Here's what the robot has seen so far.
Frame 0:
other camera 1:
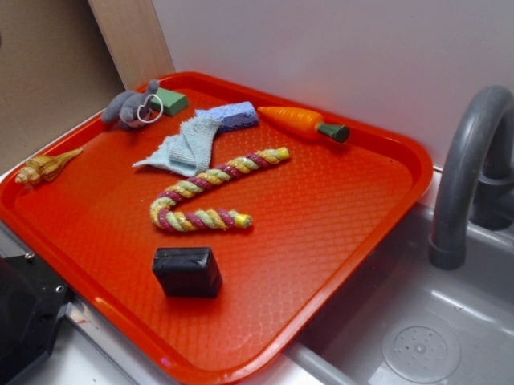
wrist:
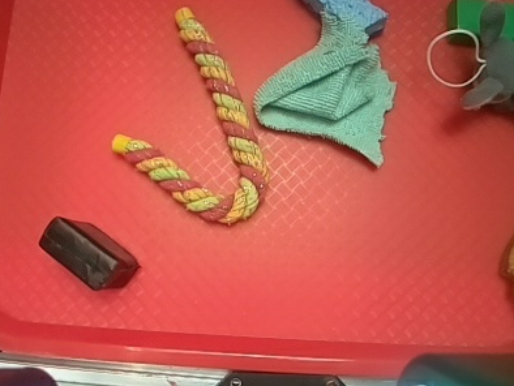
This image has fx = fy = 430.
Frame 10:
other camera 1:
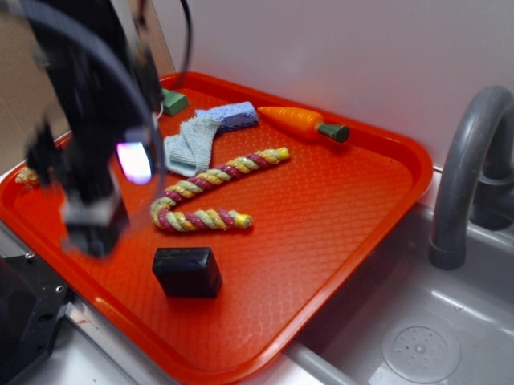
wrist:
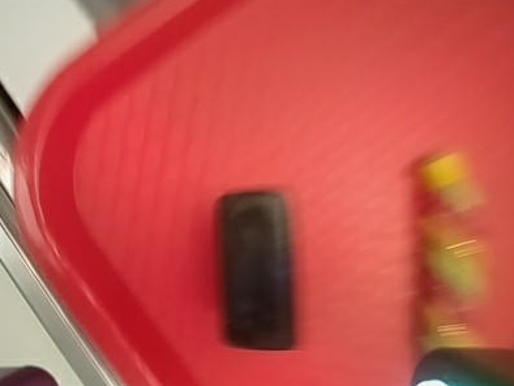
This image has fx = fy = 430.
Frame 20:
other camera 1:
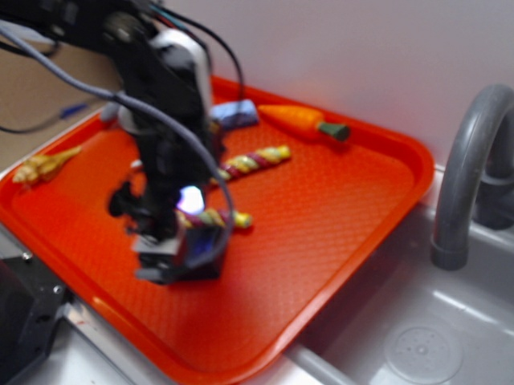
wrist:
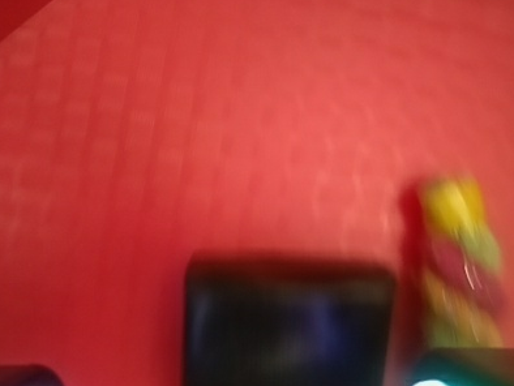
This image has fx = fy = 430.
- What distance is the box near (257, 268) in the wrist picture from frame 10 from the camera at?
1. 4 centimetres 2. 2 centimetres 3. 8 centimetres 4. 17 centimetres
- 4
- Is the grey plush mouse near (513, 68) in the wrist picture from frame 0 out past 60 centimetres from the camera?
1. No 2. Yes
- 1
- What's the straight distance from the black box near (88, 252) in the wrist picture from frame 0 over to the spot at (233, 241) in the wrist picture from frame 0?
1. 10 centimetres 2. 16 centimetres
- 1
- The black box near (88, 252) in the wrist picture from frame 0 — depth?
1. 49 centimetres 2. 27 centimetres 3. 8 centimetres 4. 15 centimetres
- 2
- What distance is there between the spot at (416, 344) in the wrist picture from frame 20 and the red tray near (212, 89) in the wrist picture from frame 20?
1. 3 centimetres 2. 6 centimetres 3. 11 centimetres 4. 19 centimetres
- 3
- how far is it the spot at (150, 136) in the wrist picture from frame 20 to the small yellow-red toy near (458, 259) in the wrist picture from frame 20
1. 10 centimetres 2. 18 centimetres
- 1
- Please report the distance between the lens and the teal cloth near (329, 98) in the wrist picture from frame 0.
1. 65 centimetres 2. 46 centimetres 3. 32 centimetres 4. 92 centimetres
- 3
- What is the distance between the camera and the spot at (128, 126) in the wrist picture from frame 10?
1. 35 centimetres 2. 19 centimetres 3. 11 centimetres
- 2
